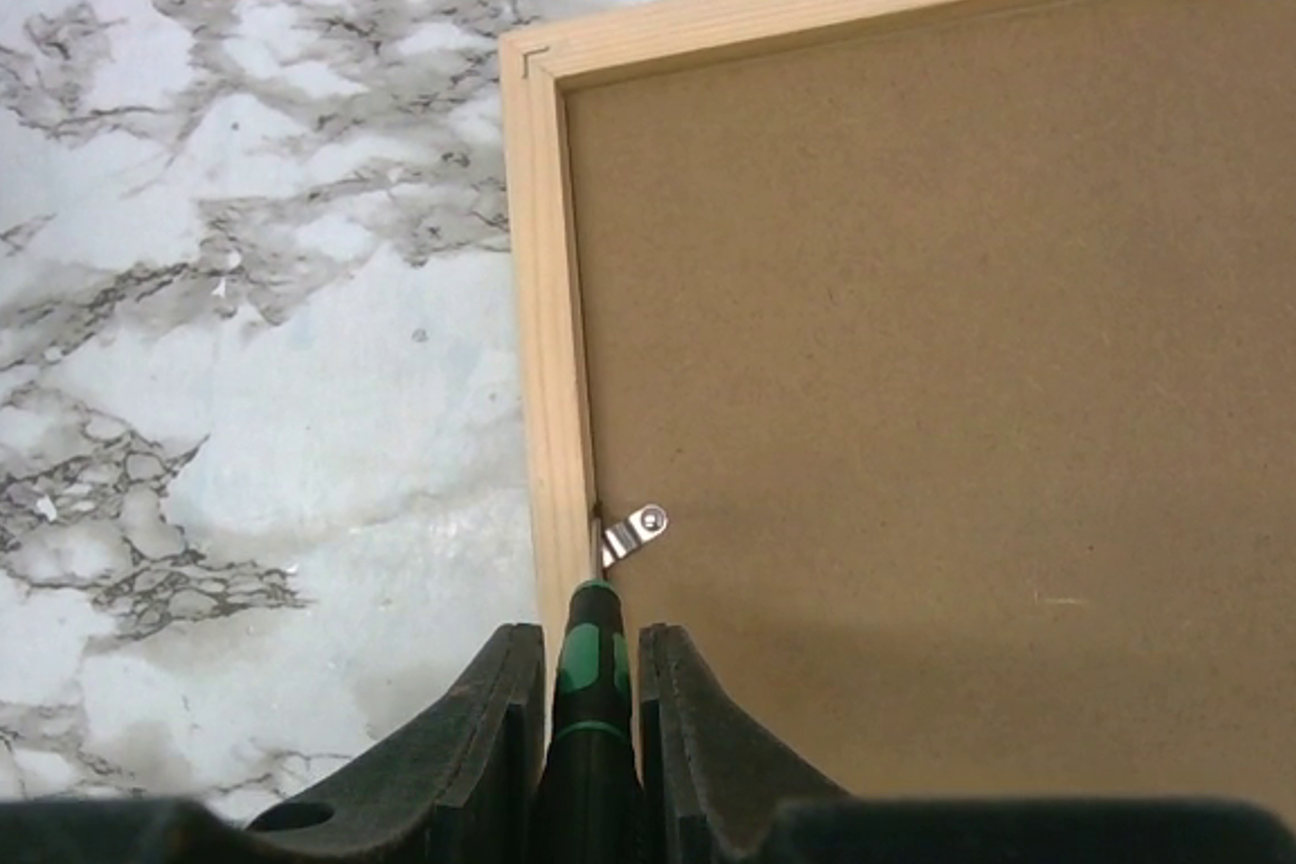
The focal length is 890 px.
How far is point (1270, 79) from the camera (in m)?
0.20
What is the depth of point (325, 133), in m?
0.25
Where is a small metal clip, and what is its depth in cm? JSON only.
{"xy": [644, 525], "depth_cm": 22.0}
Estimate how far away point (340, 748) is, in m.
0.24
